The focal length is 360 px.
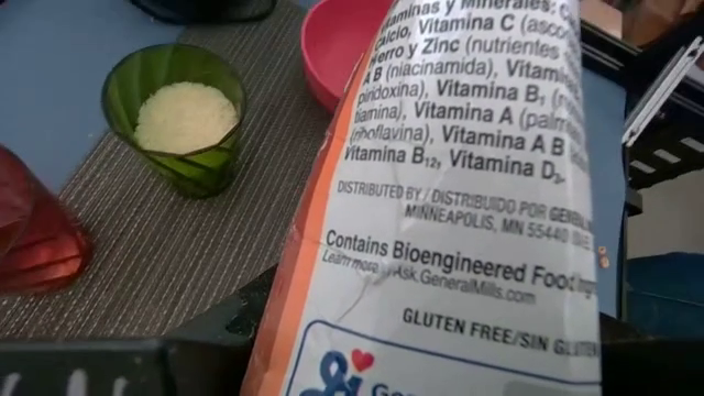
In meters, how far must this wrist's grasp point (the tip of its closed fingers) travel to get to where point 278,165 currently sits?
0.27

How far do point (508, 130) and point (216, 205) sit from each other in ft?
1.02

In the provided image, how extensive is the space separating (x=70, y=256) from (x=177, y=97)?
13.9 centimetres

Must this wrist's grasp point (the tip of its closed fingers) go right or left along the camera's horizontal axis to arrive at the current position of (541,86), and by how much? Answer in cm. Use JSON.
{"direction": "right", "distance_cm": 2.0}

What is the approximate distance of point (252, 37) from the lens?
398 mm

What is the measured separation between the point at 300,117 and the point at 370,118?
0.33 metres

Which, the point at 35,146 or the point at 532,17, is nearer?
the point at 532,17

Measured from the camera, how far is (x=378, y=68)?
68 mm

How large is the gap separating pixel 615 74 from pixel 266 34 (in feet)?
1.66

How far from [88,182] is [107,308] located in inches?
4.37

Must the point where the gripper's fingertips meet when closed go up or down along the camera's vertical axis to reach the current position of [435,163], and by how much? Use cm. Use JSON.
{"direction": "up", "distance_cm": 2.5}

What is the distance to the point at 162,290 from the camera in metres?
0.29

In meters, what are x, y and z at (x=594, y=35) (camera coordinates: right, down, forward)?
(0.357, -0.247, 0.525)

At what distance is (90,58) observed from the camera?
1.123ft

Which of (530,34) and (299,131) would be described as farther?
(299,131)

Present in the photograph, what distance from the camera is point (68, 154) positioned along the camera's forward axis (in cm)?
30.9

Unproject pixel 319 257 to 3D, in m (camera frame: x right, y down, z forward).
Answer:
(-0.006, 0.010, 0.060)

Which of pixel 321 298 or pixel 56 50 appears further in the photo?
pixel 56 50

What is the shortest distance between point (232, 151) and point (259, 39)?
0.643ft

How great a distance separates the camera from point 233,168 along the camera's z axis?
0.32 m

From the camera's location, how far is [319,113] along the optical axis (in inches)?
15.27

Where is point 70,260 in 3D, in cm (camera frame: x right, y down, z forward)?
(-20.6, 4.3, 25.6)

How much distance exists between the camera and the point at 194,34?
0.38 m

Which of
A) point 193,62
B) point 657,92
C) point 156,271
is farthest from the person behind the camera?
point 657,92

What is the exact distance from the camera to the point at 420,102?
6.1 cm

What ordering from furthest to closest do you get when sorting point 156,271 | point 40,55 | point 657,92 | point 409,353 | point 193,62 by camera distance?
point 657,92
point 40,55
point 156,271
point 193,62
point 409,353

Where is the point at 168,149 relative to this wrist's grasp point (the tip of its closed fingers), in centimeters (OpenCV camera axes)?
(-14.6, -5.7, 14.9)
